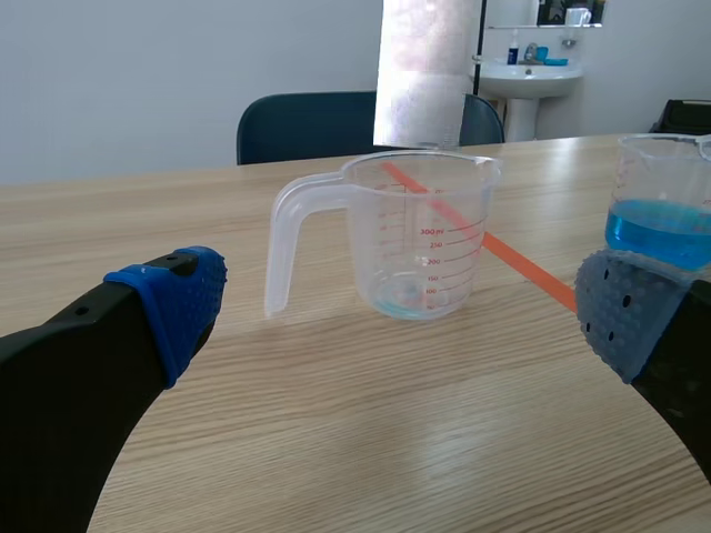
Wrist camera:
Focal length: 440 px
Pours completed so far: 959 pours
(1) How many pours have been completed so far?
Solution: 959 pours have been completed so far.
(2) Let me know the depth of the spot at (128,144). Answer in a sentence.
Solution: Seen from the camera, the spot at (128,144) lies at a depth of 106.4cm.
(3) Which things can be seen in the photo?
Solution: There are two gripper fingers, a measuring jug, a container of blue liquid, a table, a red strip, a dark chair and a sink.
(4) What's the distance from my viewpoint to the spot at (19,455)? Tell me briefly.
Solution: The spot at (19,455) appears at a camera distance of 5.8cm.
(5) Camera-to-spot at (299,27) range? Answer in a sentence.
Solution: In this image, the depth of the spot at (299,27) is roughly 106.6cm.
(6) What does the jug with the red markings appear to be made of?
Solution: It appears to be made of clear plastic.
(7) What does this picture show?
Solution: Two gripper fingers reach over a wooden table holding a clear measuring jug and another clear container of blue liquid, with a chair and a sink behind.
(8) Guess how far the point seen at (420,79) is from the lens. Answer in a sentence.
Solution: The point seen at (420,79) lies at roughly 21.0cm from the camera.
